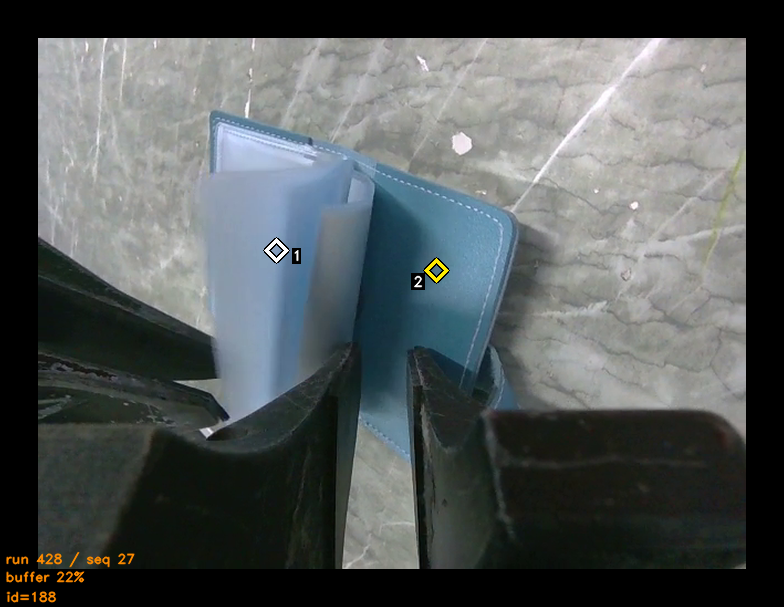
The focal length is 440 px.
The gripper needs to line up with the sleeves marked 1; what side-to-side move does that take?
Left by 1.2 inches
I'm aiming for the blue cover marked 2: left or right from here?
Right
